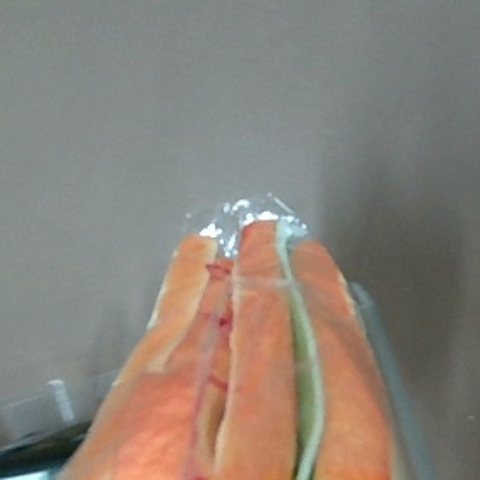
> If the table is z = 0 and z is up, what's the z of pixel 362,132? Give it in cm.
0.0 centimetres.
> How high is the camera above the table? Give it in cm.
35.8 centimetres.
